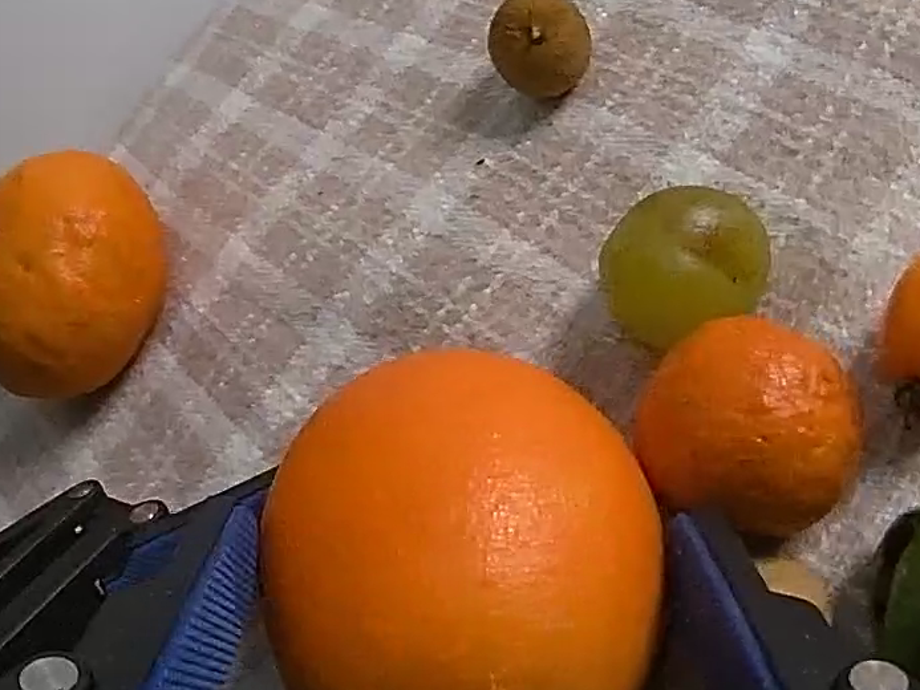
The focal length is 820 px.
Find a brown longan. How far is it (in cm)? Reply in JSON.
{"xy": [536, 41], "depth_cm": 18.4}
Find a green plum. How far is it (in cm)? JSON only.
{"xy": [684, 264], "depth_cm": 14.3}
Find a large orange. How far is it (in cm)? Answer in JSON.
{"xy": [465, 555], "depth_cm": 10.2}
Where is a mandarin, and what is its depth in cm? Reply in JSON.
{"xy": [59, 271], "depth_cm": 20.0}
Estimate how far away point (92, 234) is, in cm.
20.7
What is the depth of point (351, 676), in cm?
10.2
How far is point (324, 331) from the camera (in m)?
0.202
